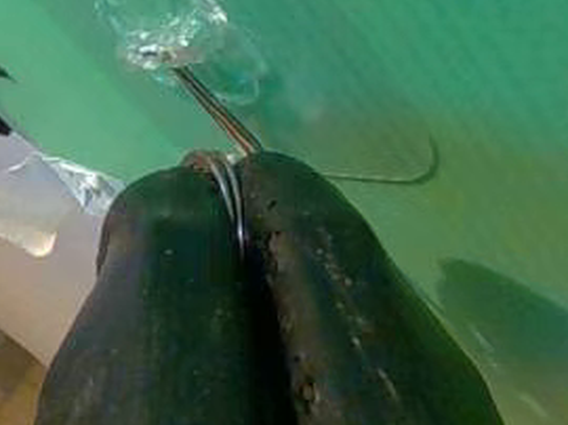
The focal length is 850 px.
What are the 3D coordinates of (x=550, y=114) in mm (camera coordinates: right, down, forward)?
(25, -9, 83)

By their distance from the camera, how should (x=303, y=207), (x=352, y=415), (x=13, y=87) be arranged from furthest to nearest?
(x=13, y=87), (x=303, y=207), (x=352, y=415)

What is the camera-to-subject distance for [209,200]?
8.5 cm

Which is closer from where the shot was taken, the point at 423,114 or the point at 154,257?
the point at 154,257

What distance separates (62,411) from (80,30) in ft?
0.251

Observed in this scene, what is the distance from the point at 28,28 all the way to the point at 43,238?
92 mm

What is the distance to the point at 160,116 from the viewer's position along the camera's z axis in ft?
0.441

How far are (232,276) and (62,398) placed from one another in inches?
0.71

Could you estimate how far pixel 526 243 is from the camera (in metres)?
0.104

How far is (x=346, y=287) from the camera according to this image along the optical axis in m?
0.072

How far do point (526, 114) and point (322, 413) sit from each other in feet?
0.124

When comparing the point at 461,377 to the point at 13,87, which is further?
the point at 13,87

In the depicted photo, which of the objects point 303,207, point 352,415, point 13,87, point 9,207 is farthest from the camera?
point 9,207

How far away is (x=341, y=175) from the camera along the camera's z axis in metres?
0.116

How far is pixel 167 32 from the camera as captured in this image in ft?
0.359

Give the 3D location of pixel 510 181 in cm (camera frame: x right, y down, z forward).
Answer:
(2.4, -0.4, 9.7)

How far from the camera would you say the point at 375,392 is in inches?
2.54

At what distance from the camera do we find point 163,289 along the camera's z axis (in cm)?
6.8

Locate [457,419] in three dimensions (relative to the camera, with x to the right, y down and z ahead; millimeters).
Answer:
(12, 15, 65)

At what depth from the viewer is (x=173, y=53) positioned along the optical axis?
0.363 feet

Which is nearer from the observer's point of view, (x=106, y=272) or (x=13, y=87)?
(x=106, y=272)
